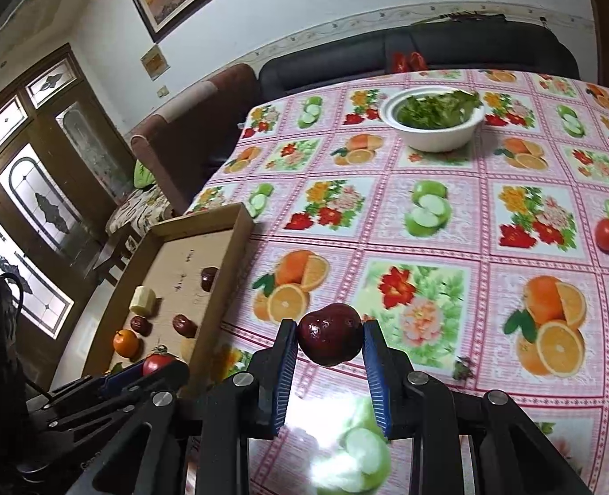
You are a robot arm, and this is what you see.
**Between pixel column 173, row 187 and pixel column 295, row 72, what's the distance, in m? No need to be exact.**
Approx. 0.94 m.

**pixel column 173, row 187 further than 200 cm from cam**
No.

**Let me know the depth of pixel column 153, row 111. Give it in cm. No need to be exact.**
Approx. 227 cm.

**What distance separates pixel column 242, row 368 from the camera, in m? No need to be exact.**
Approx. 0.23 m.

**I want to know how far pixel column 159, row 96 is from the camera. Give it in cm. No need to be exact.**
Approx. 209 cm.

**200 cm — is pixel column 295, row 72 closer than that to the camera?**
Yes.

